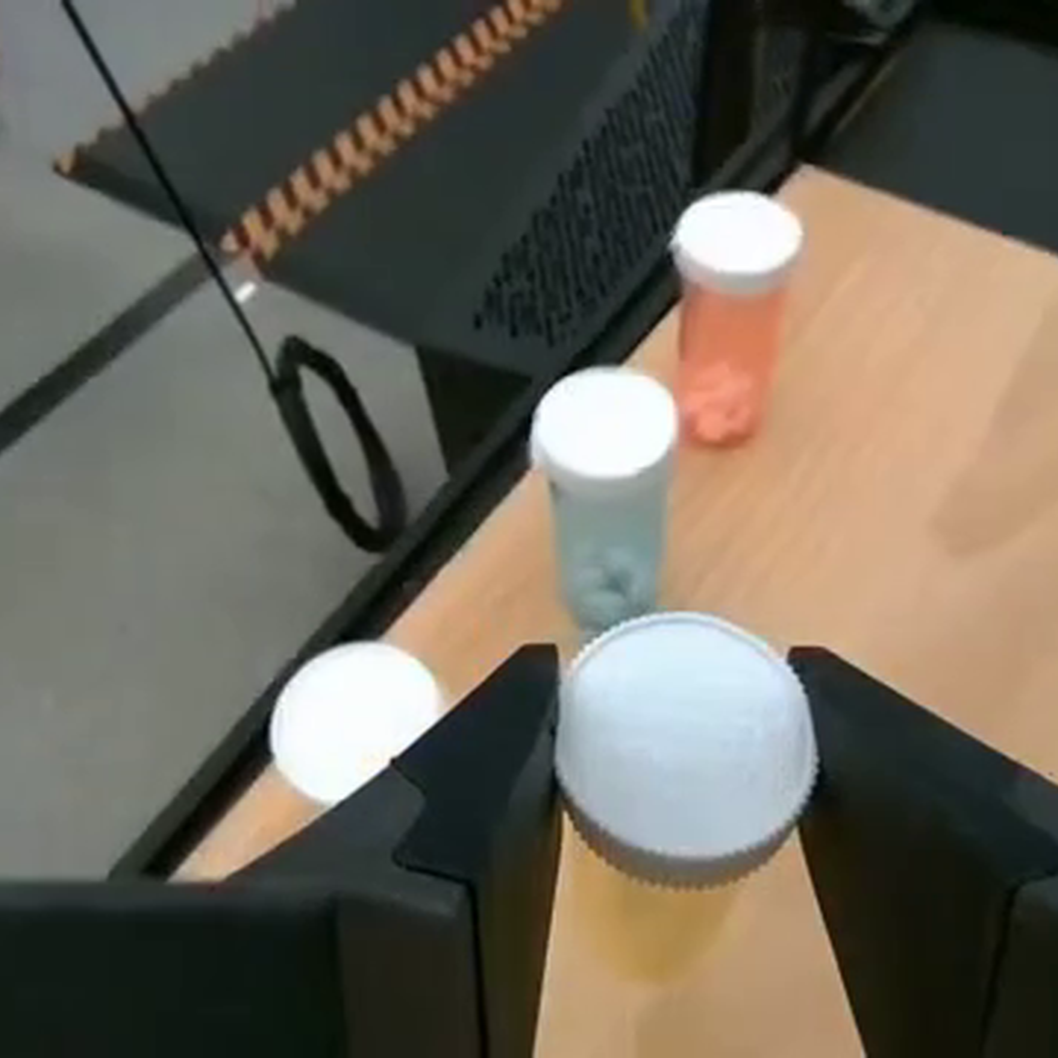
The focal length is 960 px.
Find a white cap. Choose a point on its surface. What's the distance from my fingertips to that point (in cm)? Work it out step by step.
Where the fingertips would meet: pixel (674, 705), depth ≈ 11.0 cm
White cap: pixel (686, 724), depth ≈ 9.2 cm
Ahead = object depth - fingertip depth = 9.2 - 11.0 = -1.8 cm
Right of the fingertips ≈ -0.1 cm
Down from the fingertips ≈ -0.1 cm
Distance = √(ahead² + right² + down²) = √((-1.8)² + (-0.1)² + (-0.1)²) = 1.8 cm
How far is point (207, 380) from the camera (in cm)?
151.4
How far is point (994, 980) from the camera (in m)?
0.061
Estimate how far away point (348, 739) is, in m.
0.145
